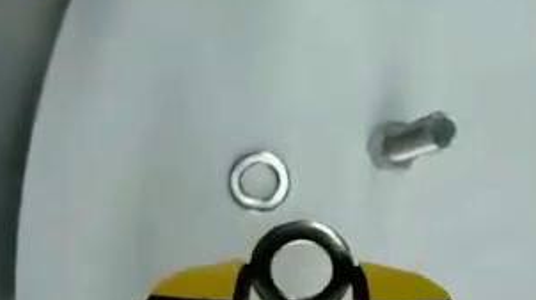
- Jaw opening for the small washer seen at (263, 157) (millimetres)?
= 34
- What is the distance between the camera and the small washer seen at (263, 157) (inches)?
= 8.7
